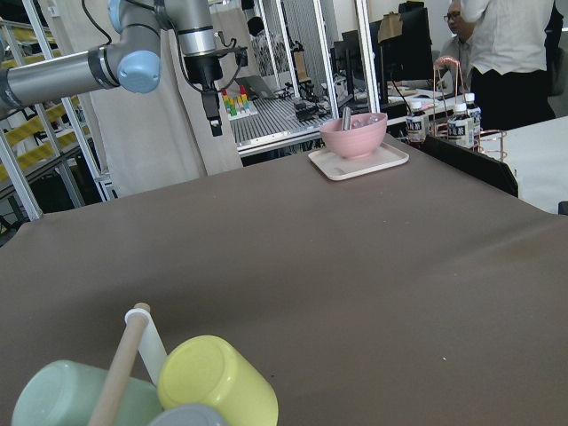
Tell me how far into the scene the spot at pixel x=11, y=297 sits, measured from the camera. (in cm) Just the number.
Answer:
82.8
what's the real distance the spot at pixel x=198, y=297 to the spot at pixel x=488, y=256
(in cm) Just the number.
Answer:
44.7
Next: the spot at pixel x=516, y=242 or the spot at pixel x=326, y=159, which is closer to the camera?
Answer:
spot at pixel x=516, y=242
